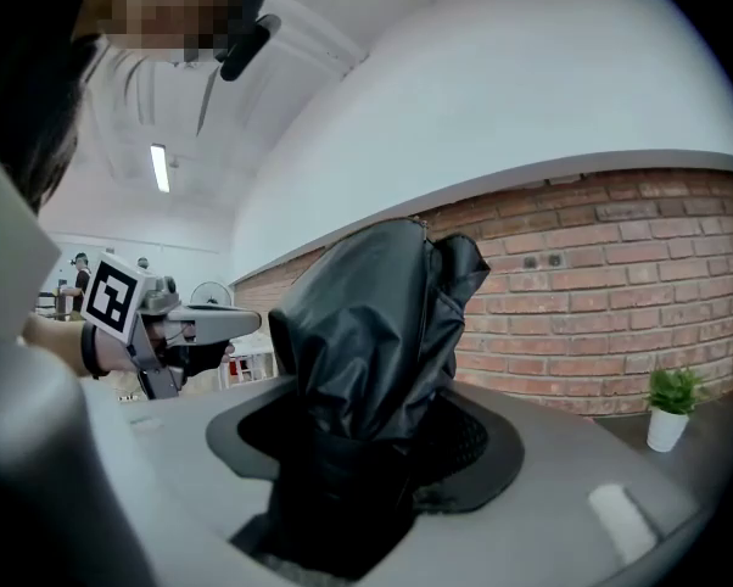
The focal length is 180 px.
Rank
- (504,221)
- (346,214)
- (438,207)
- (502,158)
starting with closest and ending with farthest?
(502,158)
(504,221)
(438,207)
(346,214)

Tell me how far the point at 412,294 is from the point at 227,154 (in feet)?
10.148

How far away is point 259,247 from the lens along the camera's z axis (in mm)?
1546

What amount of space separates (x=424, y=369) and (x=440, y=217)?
0.635 metres

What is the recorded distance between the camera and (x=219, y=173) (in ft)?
6.622

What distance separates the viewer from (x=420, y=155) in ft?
1.585

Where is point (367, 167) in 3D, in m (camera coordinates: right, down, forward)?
(0.004, -0.503, 0.641)

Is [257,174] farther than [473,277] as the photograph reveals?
Yes

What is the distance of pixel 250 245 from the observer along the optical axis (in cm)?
182.0

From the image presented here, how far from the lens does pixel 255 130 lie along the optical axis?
146.2cm

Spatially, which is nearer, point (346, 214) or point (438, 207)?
point (438, 207)

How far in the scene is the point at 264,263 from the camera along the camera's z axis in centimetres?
141.7

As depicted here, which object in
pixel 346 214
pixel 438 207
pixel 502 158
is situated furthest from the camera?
pixel 346 214

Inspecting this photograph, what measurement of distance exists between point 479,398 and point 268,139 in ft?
9.022

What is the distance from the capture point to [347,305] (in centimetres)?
8.1

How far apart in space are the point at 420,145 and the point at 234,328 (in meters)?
0.680

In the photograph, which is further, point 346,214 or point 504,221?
point 346,214

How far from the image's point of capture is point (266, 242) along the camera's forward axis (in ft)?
4.657

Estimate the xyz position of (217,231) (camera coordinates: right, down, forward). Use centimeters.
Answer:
(-290.9, -117.7, 286.0)

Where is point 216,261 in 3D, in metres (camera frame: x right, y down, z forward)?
(-2.871, -0.593, 2.874)

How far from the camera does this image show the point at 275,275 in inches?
60.85

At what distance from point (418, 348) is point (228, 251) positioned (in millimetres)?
4108

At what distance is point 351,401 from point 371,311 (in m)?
0.042
